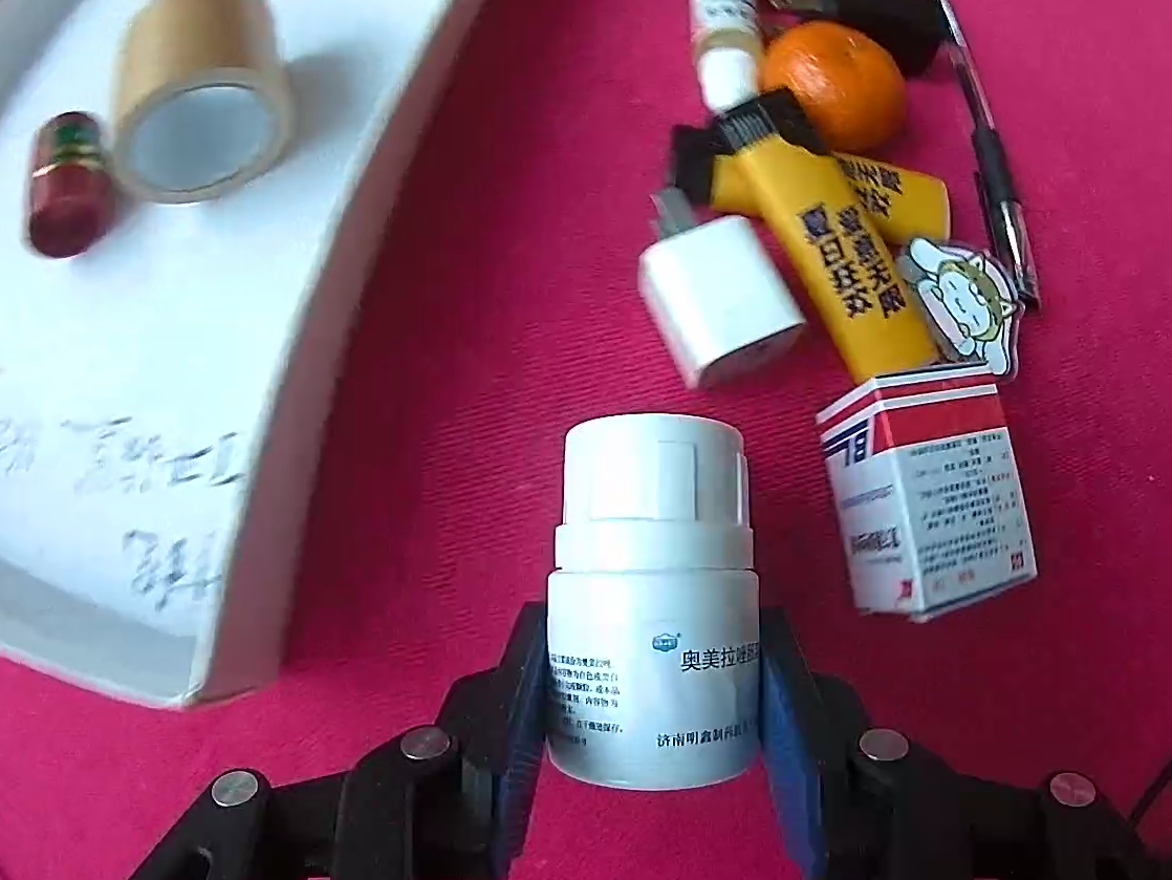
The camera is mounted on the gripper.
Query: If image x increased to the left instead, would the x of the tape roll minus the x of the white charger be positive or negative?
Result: positive
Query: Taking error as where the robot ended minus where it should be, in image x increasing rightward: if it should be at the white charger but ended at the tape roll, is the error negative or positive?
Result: negative
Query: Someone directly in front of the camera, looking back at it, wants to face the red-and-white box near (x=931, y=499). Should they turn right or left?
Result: left
